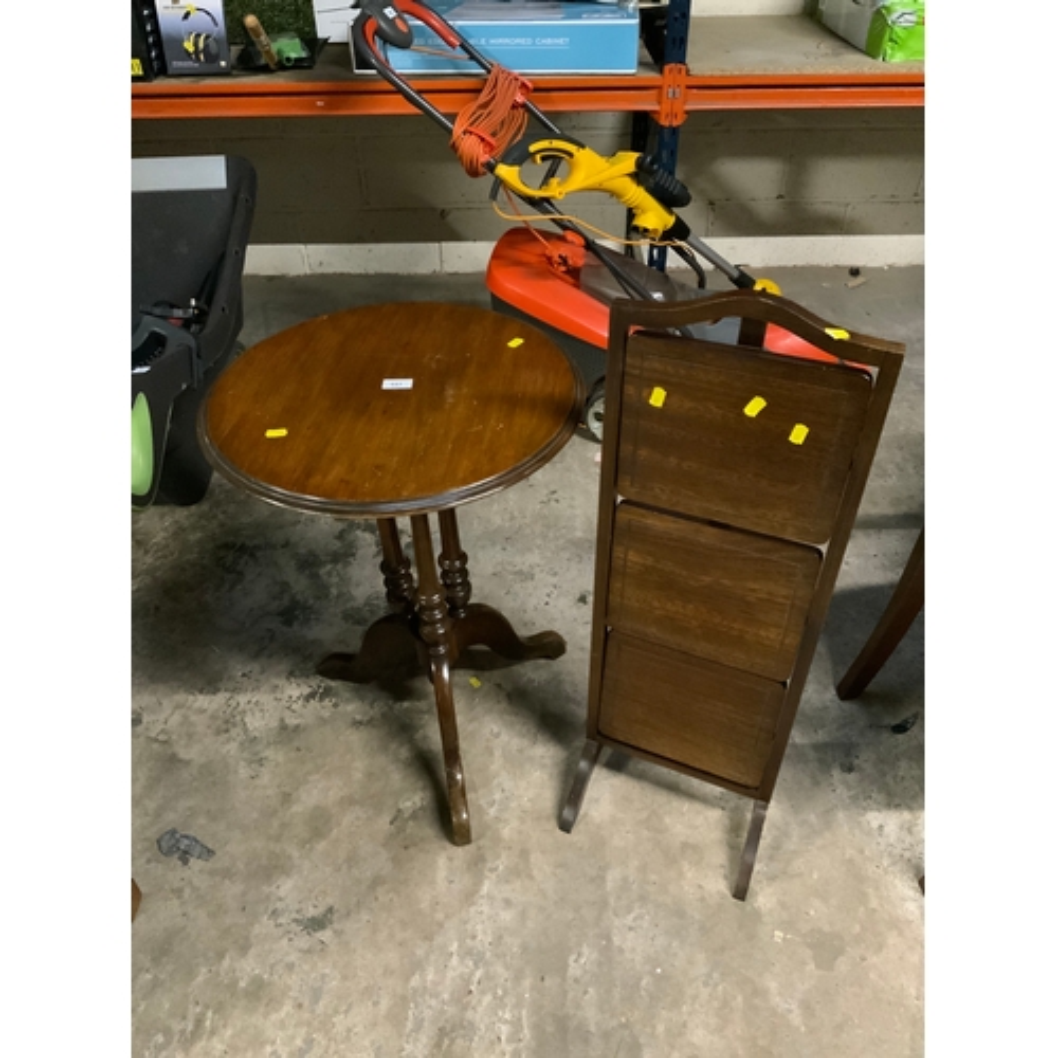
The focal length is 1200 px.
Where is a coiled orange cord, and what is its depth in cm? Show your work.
Pixel: (491, 119)
Edges: (464, 168), (517, 75)
Size in pixels = √((517 - 464)² + (168 - 75)²) = 107 px
Physical size ≈ 21.7 cm
Distance from the camera = focal length × physical size / size in pixels = 1200 × 21.7 / 107 = 243.4 cm
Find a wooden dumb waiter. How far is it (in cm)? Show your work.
Pixel: (724, 534)
Edges: (733, 894), (762, 293)
Size in pixels = √((762 - 733)² + (894 - 293)²) = 602 px
Physical size ≈ 83.2 cm
Distance from the camera = focal length × physical size / size in pixels = 1200 × 83.2 / 602 = 165.8 cm
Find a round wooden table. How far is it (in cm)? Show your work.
Pixel: (403, 460)
Edges: (360, 312), (466, 841)
Size in pixels = √((466 - 360)² + (841 - 312)²) = 540 px
Physical size ≈ 81.8 cm
Distance from the camera = focal length × physical size / size in pixels = 1200 × 81.8 / 540 = 181.8 cm
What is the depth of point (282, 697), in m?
2.212
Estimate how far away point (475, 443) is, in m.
1.736
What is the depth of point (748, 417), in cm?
155.3
